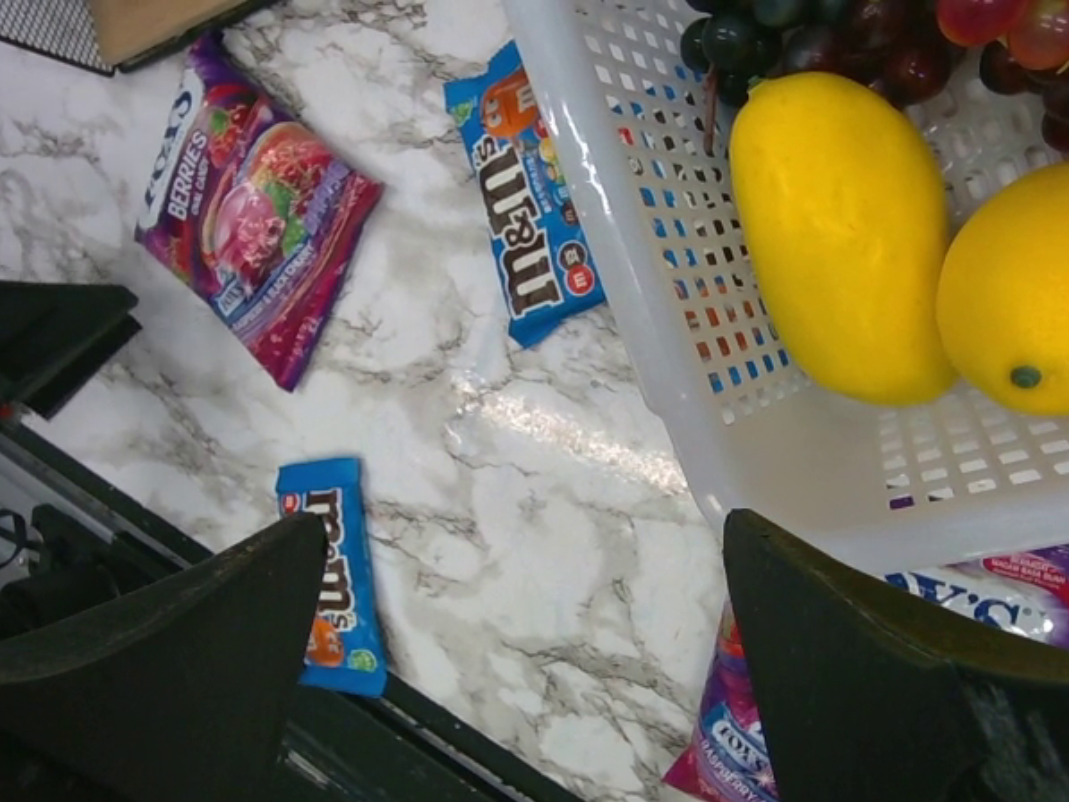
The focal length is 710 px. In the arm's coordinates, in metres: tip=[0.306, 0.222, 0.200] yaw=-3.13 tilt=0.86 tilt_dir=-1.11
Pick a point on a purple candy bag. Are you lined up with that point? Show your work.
Purple candy bag: at (255, 213)
Where the gripper would land if it went straight down: (722, 431)
Gap right in the picture ~ -0.245 m
Gap up in the picture ~ 0.113 m
Picture right, in the arm's axes = (cos(yaw), sin(yaw)) = (cos(-3.13), sin(-3.13)) = (-1.000, -0.012)
Picture up, in the arm's axes = (-sin(yaw), cos(yaw)) = (0.012, -1.000)
Move = gap right * picture right + gap up * picture up = -0.245 * (-1.000, -0.012) + 0.113 * (0.012, -1.000) = (0.246, -0.110) m
Goal = tip + move = (0.306, 0.222) + (0.246, -0.110) = (0.552, 0.112) m
Length of the move = sqrt(0.246**2 + (-0.110)**2) = 0.269 m
Lined up (within 0.02 m)? 0.269 >= 0.02, so no
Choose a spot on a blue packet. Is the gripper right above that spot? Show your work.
Blue packet: at (547, 267)
Where the gripper would land if it went straight down: (722, 431)
Gap right in the picture ~ -0.074 m
Gap up in the picture ~ 0.074 m
Picture right, in the arm's axes = (cos(yaw), sin(yaw)) = (cos(-3.13), sin(-3.13)) = (-1.000, -0.012)
Picture up, in the arm's axes = (-sin(yaw), cos(yaw)) = (0.012, -1.000)
Move = gap right * picture right + gap up * picture up = -0.074 * (-1.000, -0.012) + 0.074 * (0.012, -1.000) = (0.075, -0.073) m
Goal = tip + move = (0.306, 0.222) + (0.075, -0.073) = (0.381, 0.149) m
Length of the move = sqrt(0.075**2 + (-0.073)**2) = 0.105 m
Lined up (within 0.02 m)? 0.105 >= 0.02, so no
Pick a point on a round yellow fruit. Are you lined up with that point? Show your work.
Round yellow fruit: at (1028, 290)
Where the gripper would land if it went straight down: (722, 431)
Gap right in the picture ~ 0.100 m
Gap up in the picture ~ 0.051 m
Picture right, in the arm's axes = (cos(yaw), sin(yaw)) = (cos(-3.13), sin(-3.13)) = (-1.000, -0.012)
Picture up, in the arm's axes = (-sin(yaw), cos(yaw)) = (0.012, -1.000)
Move = gap right * picture right + gap up * picture up = 0.100 * (-1.000, -0.012) + 0.051 * (0.012, -1.000) = (-0.099, -0.052) m
Goal = tip + move = (0.306, 0.222) + (-0.099, -0.052) = (0.207, 0.170) m
Length of the move = sqrt((-0.099)**2 + (-0.052)**2) = 0.112 m
Lined up (within 0.02 m)? 0.112 >= 0.02, so no
